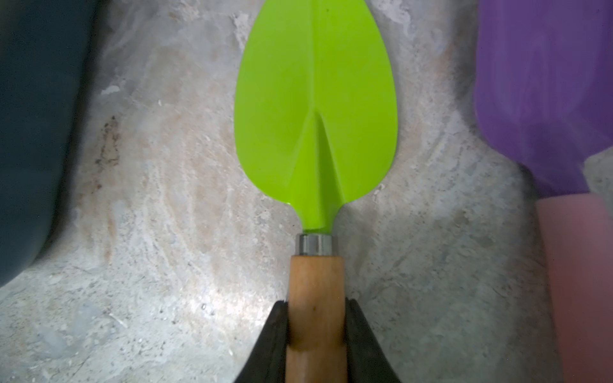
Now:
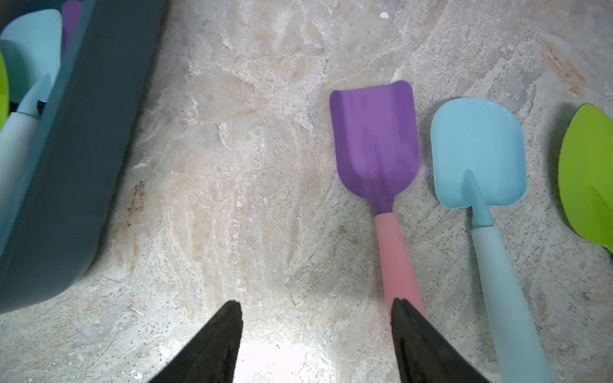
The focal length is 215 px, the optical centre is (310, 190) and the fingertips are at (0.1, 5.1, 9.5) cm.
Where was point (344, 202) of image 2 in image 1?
[467, 166]
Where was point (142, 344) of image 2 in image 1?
[127, 369]
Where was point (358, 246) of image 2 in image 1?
[491, 251]
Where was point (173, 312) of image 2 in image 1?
[170, 328]
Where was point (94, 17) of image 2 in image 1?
out of view
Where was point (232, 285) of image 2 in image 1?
[262, 297]
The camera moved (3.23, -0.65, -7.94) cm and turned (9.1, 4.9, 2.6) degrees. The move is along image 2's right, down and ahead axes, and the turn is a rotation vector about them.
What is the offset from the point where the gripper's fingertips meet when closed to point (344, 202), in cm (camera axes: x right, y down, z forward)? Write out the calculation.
In image 1: (467, 166)
Lens distortion: small
With the camera's turn undone = (467, 166) rotated by (-9.1, -4.9, -2.6) degrees = (439, 194)
Shift in x = 439 - 344 = 95 px
Pixels from centre = 439 - 310 = 129 px
Depth = (focal length * move right - pixels from centre * move ahead) / shift = (215 * 3.23 - 129 * (-7.94)) / 95 = (694.45 - (-1024.26)) / 95 = 1718.71 / 95 = 18.1 cm
Right of the camera = (x - centre x) * depth / focal length = (344 - 310) * 18.1 / 215 = 2.9 cm
Down from the camera = (y - centre y) * depth / focal length = (202 - 190) * 18.1 / 215 = 1.0 cm
From the fingertips = (right, down, depth) - fingertips = (2.9, 1.0, 18.1) - (0.1, 5.1, 9.5) = (2.8, -4.1, 8.6) cm
Between the fingers? no
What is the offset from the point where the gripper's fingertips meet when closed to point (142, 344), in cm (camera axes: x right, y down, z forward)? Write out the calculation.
In image 1: (127, 369)
Lens distortion: small
With the camera's turn undone = (127, 369) rotated by (-9.1, -4.9, -2.6) degrees = (65, 470)
Shift in y = 470 - 344 = 126 px
Pixels from centre = 470 - 190 = 280 px
Depth = (focal length * move down - pixels from centre * move ahead) / shift = (215 * (-0.65) - 280 * (-7.94)) / 126 = (-139.75 - (-2223.2)) / 126 = 2083.45 / 126 = 16.5 cm
Right of the camera ≈ -12.9 cm
Down from the camera ≈ 11.1 cm
From the fingertips = (right, down, depth) - fingertips = (-12.9, 11.1, 16.5) - (0.1, 5.1, 9.5) = (-13.0, 6.0, 7.0) cm
Between the fingers? no
